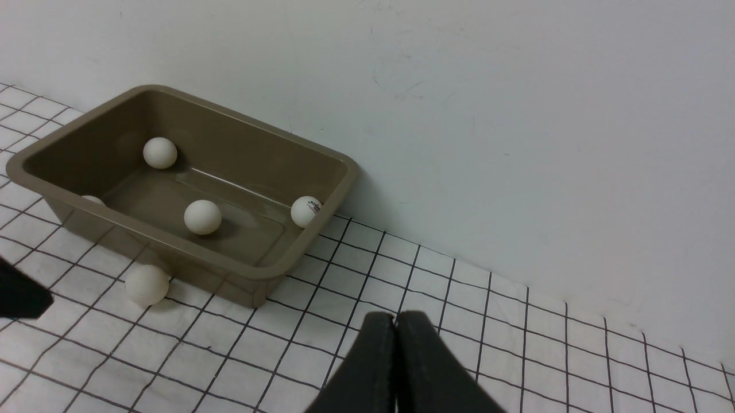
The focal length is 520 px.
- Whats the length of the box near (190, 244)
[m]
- roughly 0.302 m
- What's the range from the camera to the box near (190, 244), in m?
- roughly 0.481 m
